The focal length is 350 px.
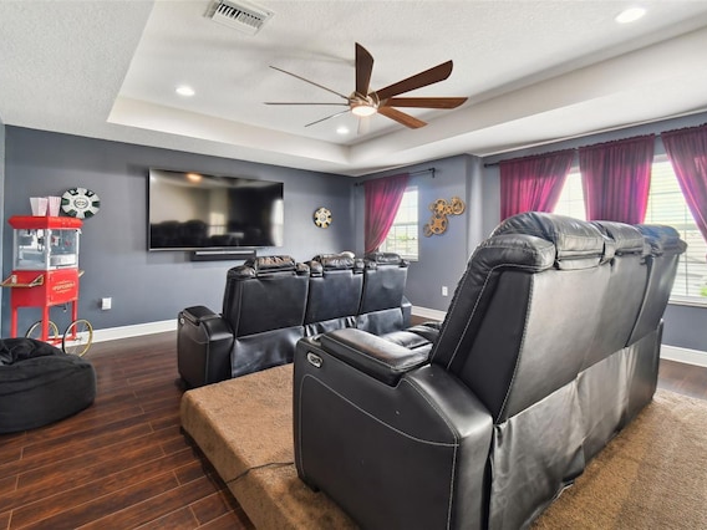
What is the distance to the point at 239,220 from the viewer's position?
5.40 meters

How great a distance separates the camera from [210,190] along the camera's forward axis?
201 inches

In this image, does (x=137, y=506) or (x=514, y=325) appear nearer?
(x=514, y=325)

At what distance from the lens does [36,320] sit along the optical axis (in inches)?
157

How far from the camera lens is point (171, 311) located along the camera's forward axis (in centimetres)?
487

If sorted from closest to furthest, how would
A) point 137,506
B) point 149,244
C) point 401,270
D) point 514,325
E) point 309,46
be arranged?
point 514,325
point 137,506
point 309,46
point 401,270
point 149,244

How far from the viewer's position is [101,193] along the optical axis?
172 inches

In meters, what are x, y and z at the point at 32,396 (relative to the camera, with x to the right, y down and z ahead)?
(-1.96, 0.80, 2.20)

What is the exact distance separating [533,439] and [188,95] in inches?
168

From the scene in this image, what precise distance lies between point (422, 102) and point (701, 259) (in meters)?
3.24

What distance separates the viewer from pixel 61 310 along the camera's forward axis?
162 inches

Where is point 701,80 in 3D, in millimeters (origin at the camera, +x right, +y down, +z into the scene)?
(2726, -1445, 2643)

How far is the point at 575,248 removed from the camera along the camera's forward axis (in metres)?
1.07

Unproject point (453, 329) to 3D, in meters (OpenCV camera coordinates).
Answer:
(0.32, 0.20, 1.08)

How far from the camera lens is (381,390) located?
1.07m

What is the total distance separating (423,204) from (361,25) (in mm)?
3381

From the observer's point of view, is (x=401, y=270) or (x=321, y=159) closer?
(x=401, y=270)

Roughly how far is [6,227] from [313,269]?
11.5 ft

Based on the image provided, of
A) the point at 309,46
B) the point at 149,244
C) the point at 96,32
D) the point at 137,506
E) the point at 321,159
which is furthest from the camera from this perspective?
the point at 321,159

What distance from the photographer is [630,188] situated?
363 centimetres

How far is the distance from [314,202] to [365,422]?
563 centimetres

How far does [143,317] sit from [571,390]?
487 cm

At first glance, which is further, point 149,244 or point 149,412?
point 149,244
